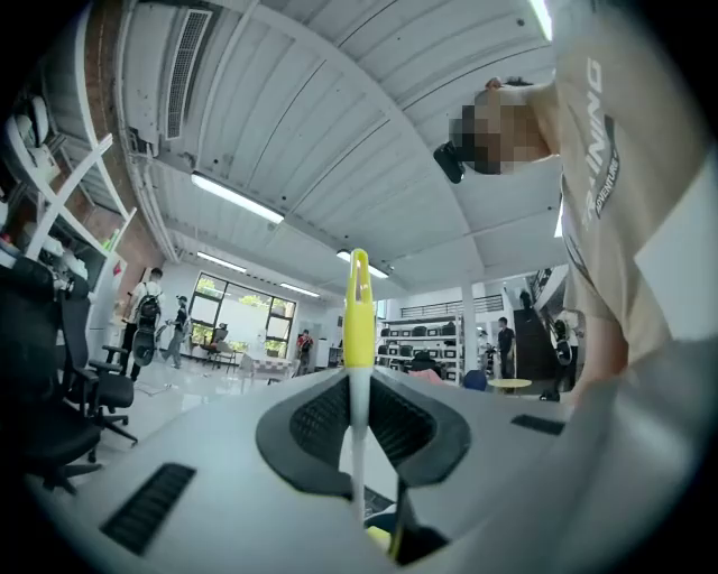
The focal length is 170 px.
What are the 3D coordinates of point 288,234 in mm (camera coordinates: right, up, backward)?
(-1238, 922, -2875)

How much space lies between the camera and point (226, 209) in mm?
2256

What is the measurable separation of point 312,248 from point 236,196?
1785 mm

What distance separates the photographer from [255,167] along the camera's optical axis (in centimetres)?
162.0

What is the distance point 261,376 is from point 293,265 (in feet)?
8.673

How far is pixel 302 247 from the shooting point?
10.614 feet

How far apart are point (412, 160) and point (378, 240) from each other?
4.875ft

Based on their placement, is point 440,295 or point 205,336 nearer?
point 205,336

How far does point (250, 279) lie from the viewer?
5185mm

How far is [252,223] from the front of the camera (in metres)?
2.612

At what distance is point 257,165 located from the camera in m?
1.596

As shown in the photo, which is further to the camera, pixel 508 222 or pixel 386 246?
pixel 386 246

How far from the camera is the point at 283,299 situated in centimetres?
587.3

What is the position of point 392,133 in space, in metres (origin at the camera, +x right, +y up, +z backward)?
(0.323, 1.419, -1.251)

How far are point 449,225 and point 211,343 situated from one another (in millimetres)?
6297

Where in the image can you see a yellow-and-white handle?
(357, 326)

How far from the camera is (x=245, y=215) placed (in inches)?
95.63

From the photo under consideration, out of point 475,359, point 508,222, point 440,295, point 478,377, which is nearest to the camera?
point 508,222
